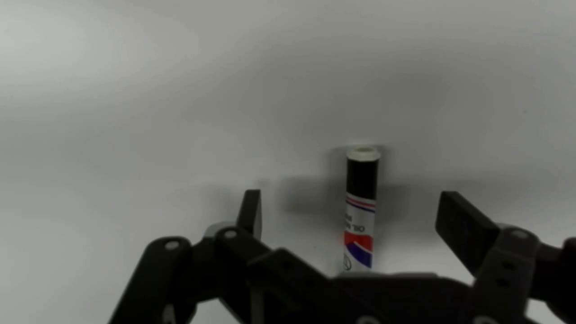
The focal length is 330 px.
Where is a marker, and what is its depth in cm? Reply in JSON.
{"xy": [362, 155], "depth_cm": 16.4}
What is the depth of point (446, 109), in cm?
16.5
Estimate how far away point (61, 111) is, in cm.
17.0
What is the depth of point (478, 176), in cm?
17.5
